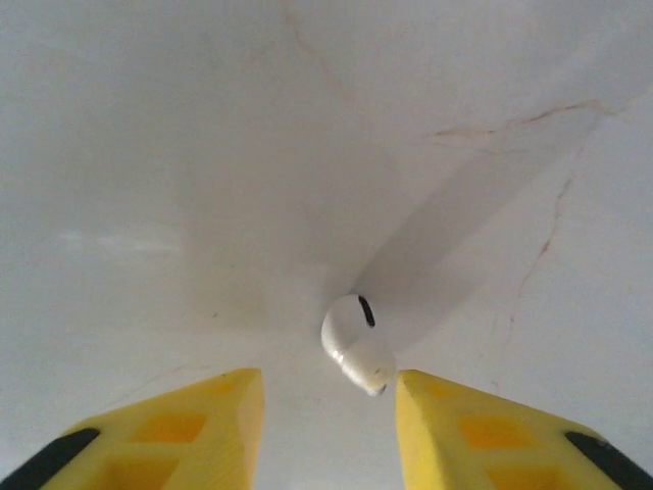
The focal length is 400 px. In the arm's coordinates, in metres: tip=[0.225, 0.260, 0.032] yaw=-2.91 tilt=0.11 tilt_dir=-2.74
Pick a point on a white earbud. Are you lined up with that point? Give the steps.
White earbud: at (352, 342)
Going straight down, the gripper lands at: (324, 352)
Offset right in the picture: about 0.007 m
Offset up in the picture: about 0.005 m
Picture right, in the arm's axes = (cos(yaw), sin(yaw)) = (cos(-2.91), sin(-2.91)) = (-0.973, -0.230)
Picture up, in the arm's axes = (-sin(yaw), cos(yaw)) = (0.230, -0.973)
Move = offset right * picture right + offset up * picture up = 0.007 * (-0.973, -0.230) + 0.005 * (0.230, -0.973) = (-0.006, -0.006) m
Target = tip + move = (0.225, 0.260) + (-0.006, -0.006) = (0.219, 0.254) m
Distance to move = sqrt((-0.006)^2 + (-0.006)^2) = 0.008 m
Lined up (within 0.02 m)? 0.008 < 0.02, so yes
